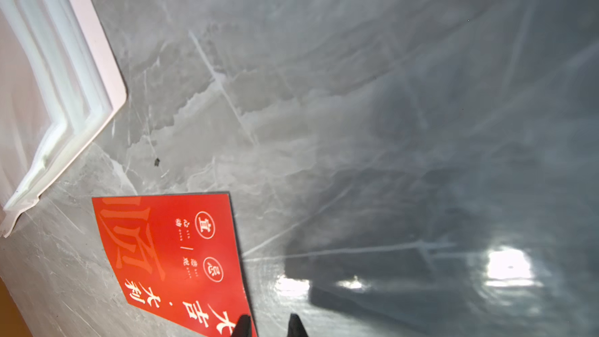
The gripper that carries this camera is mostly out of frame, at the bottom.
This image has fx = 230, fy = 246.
jaw alignment to the red card at 168,236 ... 6.5 cm to the left / 0.3 cm up
the red card at 168,236 forward distance from tips along the approach axis ... 5.5 cm
